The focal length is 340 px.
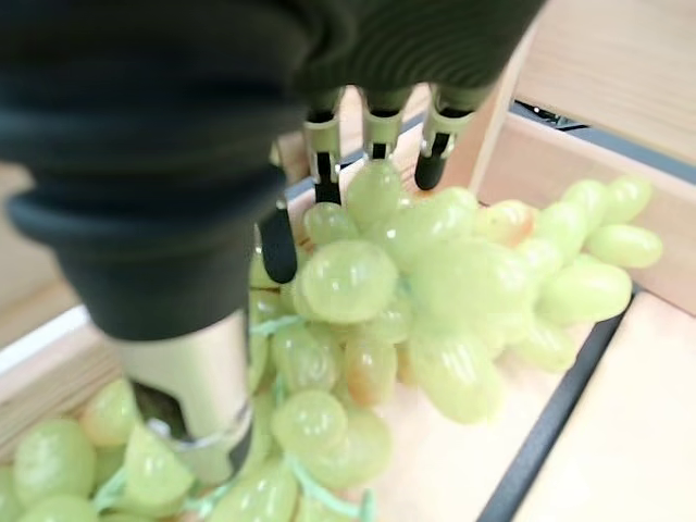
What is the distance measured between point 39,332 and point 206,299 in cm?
9.8

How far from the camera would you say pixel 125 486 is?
10.7 cm

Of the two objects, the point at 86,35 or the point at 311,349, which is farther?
the point at 311,349

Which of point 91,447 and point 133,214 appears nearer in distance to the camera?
point 133,214

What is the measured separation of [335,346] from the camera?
0.118m

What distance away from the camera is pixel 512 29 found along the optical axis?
0.066 meters

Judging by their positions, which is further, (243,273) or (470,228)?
(470,228)

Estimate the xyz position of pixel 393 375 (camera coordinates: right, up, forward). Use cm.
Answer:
(2.2, -3.4, 12.2)

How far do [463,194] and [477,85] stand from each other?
0.042 meters

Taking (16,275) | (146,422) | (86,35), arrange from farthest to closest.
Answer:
(16,275), (146,422), (86,35)

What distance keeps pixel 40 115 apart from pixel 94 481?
12.4 cm

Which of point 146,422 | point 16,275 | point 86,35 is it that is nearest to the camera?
point 86,35

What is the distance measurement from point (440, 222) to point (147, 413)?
95mm

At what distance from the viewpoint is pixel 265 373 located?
0.119 m

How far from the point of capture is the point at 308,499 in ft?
0.345

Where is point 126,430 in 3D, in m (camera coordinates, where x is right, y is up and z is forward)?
(-0.070, -0.052, 0.118)

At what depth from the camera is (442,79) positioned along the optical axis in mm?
74

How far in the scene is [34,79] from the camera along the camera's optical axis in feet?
0.132

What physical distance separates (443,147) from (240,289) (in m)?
0.109

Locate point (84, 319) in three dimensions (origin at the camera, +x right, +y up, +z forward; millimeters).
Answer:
(-84, -14, 118)

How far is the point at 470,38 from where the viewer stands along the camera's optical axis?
65 millimetres

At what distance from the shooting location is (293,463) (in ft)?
0.348

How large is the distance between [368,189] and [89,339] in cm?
11.5
